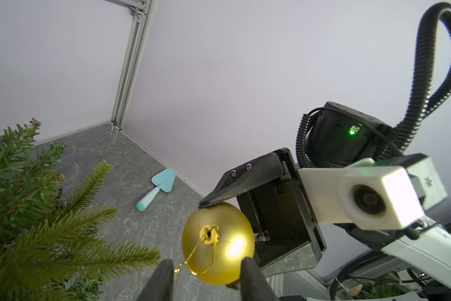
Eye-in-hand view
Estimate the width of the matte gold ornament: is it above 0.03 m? yes
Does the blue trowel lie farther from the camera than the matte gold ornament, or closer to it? farther
